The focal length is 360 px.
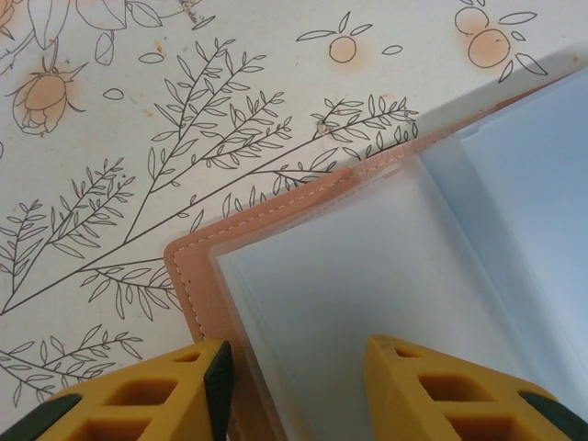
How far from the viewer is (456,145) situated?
96 millimetres

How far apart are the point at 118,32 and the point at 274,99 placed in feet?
0.172

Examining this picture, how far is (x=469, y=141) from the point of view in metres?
0.093

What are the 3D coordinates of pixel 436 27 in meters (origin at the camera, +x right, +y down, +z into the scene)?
(0.044, -0.058, 0.107)

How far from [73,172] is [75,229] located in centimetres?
1.7

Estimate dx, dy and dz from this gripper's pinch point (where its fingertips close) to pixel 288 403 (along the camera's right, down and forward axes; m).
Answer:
(-0.002, 0.015, 0.004)

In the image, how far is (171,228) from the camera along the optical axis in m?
0.104

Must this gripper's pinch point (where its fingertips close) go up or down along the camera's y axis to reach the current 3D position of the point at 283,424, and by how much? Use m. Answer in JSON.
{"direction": "down", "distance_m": 0.021}

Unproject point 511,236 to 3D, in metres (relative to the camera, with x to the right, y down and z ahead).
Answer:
(0.057, 0.004, 0.092)

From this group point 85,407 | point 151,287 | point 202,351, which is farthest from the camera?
point 151,287

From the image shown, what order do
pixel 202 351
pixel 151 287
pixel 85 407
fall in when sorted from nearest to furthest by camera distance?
pixel 85 407
pixel 202 351
pixel 151 287

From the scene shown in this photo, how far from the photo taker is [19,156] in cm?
10.7

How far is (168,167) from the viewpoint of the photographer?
10.6 centimetres

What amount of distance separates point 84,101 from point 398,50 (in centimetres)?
9.5

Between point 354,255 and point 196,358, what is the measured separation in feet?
0.157

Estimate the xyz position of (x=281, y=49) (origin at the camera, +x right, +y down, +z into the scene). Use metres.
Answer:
(-0.003, -0.051, 0.108)

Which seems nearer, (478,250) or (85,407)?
(85,407)

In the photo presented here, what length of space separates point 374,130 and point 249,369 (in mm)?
76

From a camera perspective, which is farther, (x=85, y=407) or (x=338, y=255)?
(x=338, y=255)

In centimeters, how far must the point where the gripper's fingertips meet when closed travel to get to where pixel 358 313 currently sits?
2.0

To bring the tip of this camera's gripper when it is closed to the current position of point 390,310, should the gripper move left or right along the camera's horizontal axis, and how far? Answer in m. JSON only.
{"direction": "right", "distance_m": 0.025}

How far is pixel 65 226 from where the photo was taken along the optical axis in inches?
4.14

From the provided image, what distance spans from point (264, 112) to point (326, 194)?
0.030 meters

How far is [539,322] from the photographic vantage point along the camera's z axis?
0.091 m

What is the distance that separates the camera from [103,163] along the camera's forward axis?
0.348ft

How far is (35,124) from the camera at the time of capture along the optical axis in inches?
4.23
